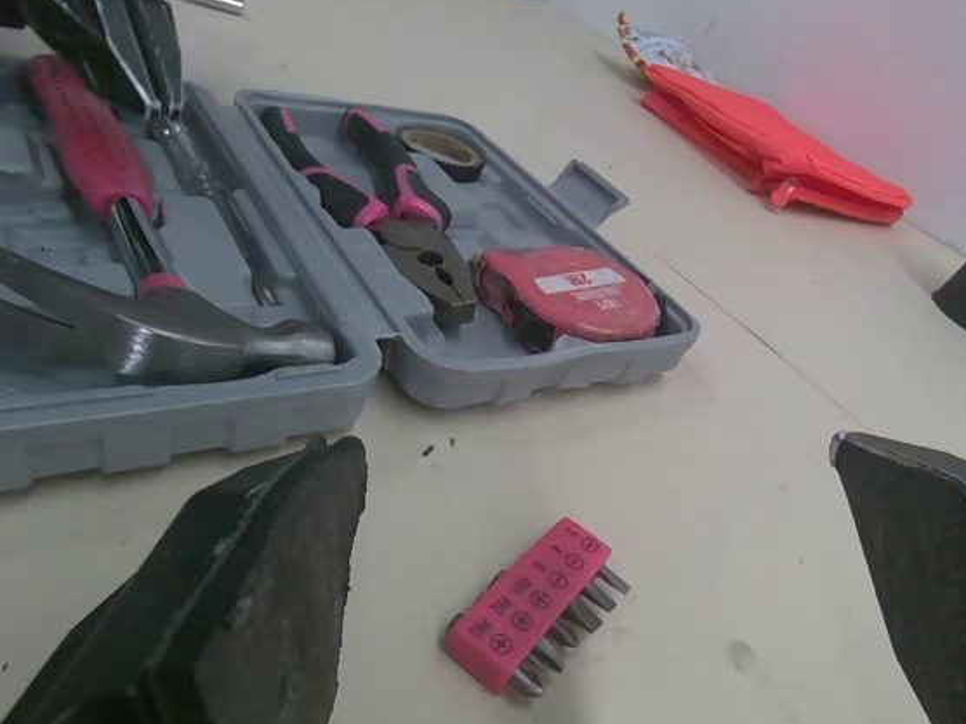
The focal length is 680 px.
[INFO] the pink bit holder at (530, 606) physical width: 0.024 metres
[INFO] depth reading for the pink bit holder at (530, 606): 0.149 metres
